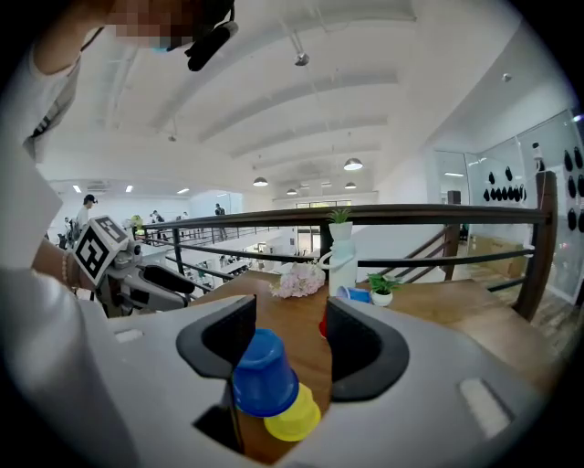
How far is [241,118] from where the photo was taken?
2.985 metres

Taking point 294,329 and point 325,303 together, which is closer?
point 294,329

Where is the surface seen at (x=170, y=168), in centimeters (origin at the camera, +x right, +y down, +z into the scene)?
(-372.8, -193.5, 333.0)

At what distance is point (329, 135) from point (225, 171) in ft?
12.725

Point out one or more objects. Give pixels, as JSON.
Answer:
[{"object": "blue cup", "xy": [264, 373]}, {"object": "yellow cup", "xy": [295, 416]}]

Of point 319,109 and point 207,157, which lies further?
point 207,157

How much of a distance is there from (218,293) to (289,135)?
4.491 metres

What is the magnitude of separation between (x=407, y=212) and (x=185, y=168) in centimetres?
540.3

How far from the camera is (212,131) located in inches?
128.95

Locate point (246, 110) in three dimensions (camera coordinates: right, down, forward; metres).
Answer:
(-1.049, -3.000, 2.730)

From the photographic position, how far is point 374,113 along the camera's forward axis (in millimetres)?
2537

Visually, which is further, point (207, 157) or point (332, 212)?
point (207, 157)

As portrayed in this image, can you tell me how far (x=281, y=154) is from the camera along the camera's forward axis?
4558 millimetres

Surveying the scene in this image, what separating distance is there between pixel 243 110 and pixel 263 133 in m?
0.983

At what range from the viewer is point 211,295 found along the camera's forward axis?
16.66 inches

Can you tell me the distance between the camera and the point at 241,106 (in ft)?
8.530

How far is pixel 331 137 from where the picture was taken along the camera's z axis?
363.5 centimetres

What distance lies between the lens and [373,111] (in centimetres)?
248.7
